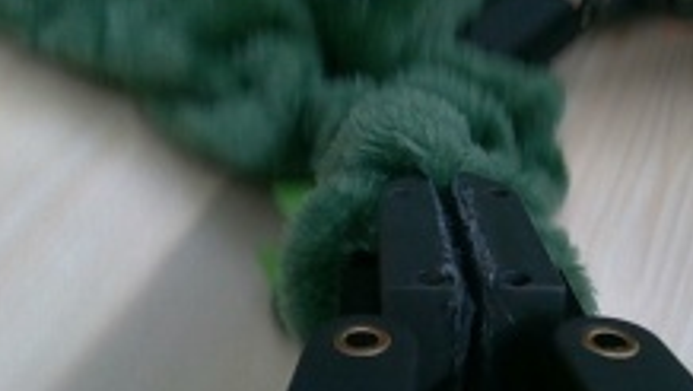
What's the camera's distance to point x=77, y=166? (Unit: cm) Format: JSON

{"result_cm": 19.0}

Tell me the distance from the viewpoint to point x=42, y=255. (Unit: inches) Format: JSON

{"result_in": 6.9}

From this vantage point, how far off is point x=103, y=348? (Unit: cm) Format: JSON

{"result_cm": 16.9}

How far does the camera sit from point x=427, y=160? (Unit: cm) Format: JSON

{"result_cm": 13.4}

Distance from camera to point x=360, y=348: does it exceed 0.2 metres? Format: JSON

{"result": false}

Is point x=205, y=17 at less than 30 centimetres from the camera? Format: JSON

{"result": true}

